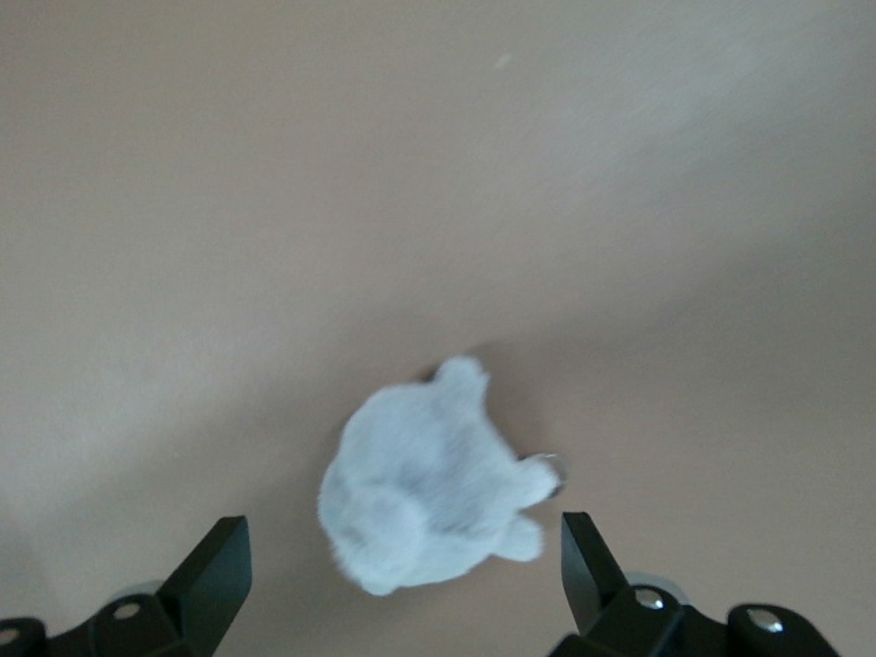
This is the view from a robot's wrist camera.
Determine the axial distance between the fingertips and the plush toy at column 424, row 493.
The plush toy at column 424, row 493 is 8.6 cm ahead.
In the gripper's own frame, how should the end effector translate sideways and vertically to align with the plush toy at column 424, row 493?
Go 0.4 cm to the right and 2.8 cm down.
